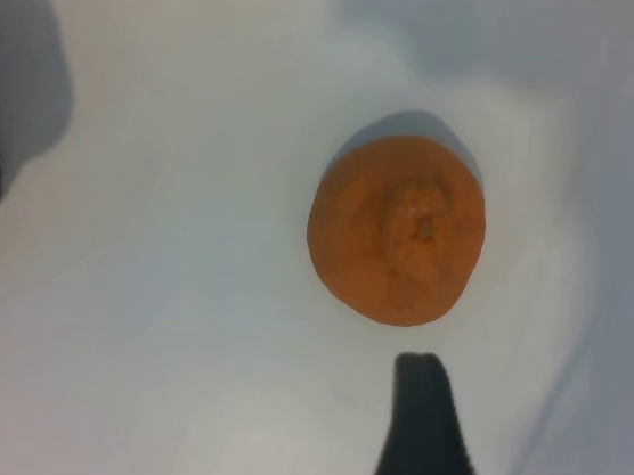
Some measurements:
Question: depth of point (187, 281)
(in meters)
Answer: ~0.335 m

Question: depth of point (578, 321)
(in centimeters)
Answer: ~35.6 cm

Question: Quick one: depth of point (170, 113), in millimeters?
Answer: ~318 mm

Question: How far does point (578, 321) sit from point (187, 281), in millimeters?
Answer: ~232 mm

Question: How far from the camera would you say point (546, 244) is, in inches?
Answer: ~14.0 in

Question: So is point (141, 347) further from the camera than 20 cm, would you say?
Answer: yes

